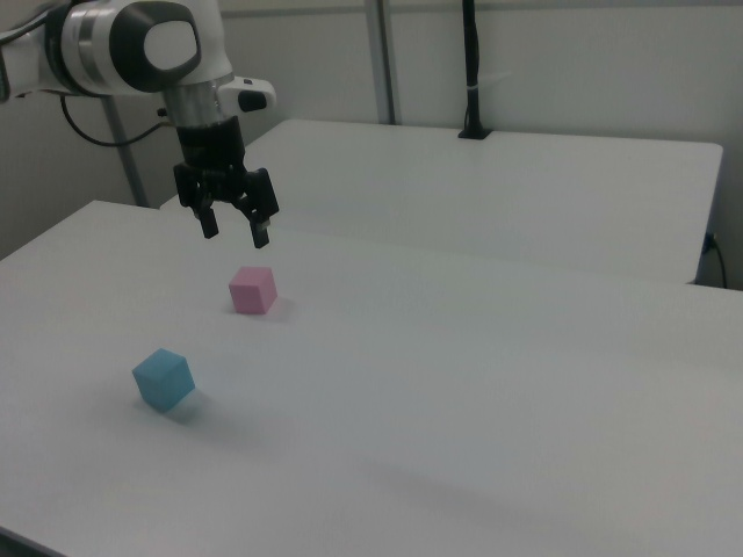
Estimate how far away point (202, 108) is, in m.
0.811
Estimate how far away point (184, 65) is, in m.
0.746
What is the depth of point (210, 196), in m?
0.907
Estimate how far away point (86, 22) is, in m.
0.708
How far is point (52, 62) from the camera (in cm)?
74.0
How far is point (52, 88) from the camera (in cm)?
76.5
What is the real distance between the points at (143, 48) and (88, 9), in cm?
7.7
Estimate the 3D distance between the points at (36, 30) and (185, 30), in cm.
15.4
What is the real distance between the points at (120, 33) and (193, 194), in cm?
29.1
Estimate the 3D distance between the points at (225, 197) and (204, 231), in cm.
7.9
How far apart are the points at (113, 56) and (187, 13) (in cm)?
10.3
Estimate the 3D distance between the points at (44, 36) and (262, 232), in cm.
32.3
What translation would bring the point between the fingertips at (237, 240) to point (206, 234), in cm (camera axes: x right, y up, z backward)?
-4.5, 0.9, -1.3
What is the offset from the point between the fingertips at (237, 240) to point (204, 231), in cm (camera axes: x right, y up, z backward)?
-4.6, 1.3, -1.0
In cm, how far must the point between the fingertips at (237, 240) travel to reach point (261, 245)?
4.9
